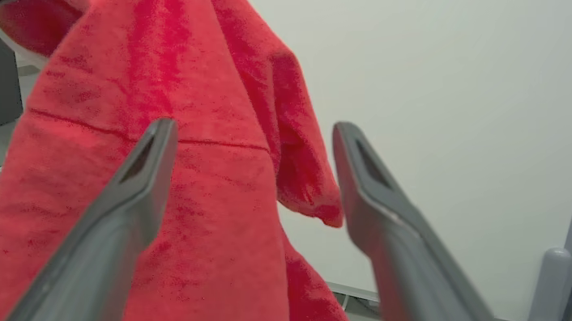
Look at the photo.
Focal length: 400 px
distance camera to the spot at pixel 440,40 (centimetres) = 62.2
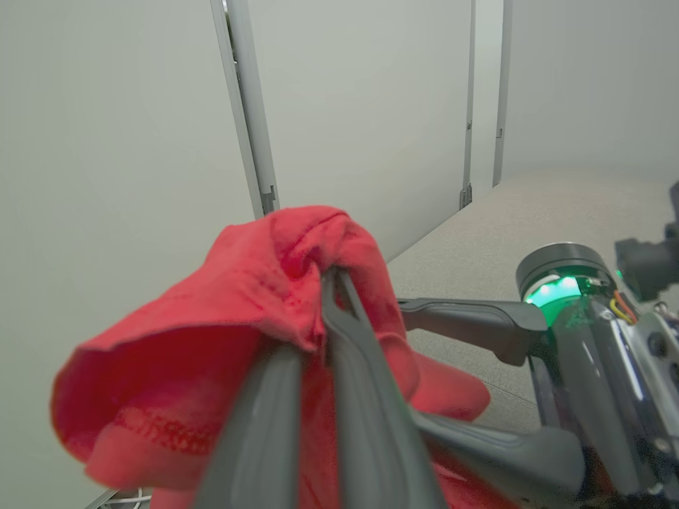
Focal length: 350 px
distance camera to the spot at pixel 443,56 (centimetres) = 118.7
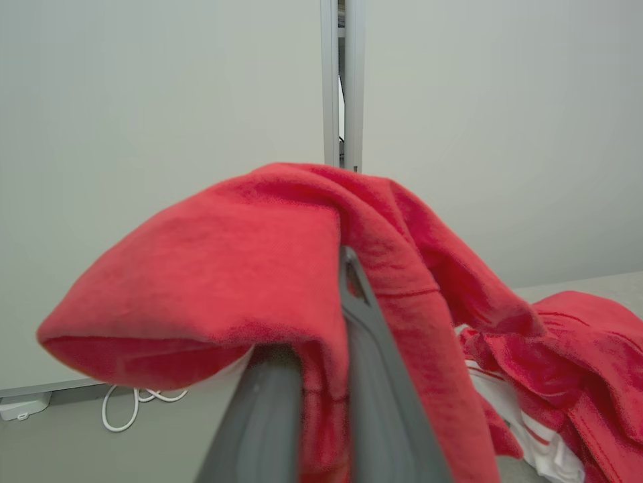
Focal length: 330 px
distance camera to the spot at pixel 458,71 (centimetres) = 62.6
